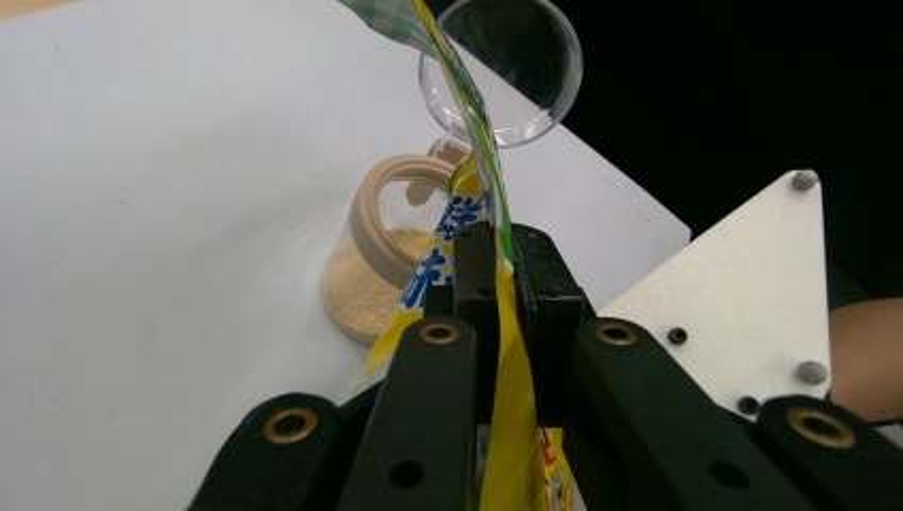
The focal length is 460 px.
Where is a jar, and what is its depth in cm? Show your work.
Location: (399, 201)
Edges: (338, 326), (424, 155)
Size in the image = √((424 − 338)² + (326 − 155)²) = 191 px
True size ≈ 11.3 cm
Distance = focal length × true size ÷ size in the image = 460 × 11.3 ÷ 191 = 27.2 cm
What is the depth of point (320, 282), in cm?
29.2
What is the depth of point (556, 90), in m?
0.236
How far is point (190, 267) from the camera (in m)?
0.262
